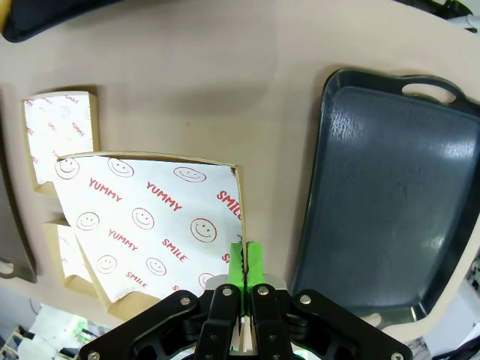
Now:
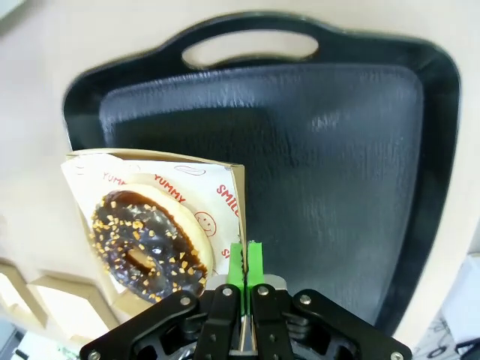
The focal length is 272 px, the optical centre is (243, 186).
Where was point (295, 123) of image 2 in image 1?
[434, 135]
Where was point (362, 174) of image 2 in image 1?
[453, 168]
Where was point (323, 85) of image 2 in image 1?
[448, 119]
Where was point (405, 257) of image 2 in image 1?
[462, 223]
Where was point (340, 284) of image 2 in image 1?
[427, 240]
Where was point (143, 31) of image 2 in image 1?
[377, 59]
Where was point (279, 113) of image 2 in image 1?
[429, 128]
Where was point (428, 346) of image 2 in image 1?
out of view
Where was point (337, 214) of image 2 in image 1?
[438, 190]
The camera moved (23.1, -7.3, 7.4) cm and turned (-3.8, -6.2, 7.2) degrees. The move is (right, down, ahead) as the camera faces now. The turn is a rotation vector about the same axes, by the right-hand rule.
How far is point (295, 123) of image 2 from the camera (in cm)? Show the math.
Same point in image 1: (434, 135)
Lens distortion: too large to triangulate
Depth by eye ~ 18.1 cm
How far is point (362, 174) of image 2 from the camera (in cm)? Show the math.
Same point in image 1: (453, 168)
Lens distortion: too large to triangulate
Depth by eye ~ 19.2 cm
